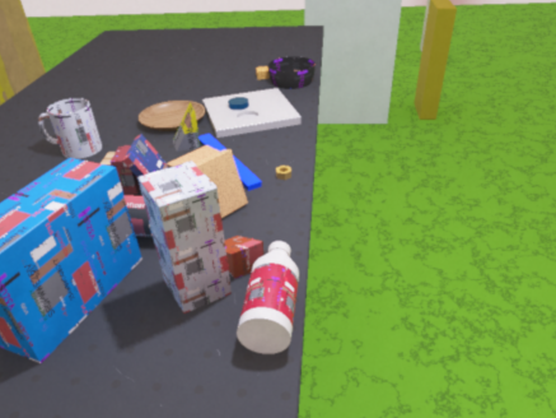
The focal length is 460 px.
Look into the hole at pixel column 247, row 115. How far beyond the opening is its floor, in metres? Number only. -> 0.009
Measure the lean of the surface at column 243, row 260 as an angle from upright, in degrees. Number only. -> 0
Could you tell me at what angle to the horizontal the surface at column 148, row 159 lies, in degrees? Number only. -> 60
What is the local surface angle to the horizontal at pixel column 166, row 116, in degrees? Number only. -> 2
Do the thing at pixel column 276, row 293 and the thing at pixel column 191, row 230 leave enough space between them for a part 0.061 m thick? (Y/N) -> N
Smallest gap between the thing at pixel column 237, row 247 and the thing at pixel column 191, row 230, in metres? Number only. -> 0.016
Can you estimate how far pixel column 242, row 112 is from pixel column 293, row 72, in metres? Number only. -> 0.203
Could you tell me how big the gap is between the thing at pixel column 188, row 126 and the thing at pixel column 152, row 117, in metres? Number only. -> 0.025
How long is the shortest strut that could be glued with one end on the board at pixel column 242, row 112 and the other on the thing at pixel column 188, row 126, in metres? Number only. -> 0.042
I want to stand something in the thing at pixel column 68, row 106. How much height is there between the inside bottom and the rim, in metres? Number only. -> 0.090
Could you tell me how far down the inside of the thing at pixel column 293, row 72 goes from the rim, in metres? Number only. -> 0.043
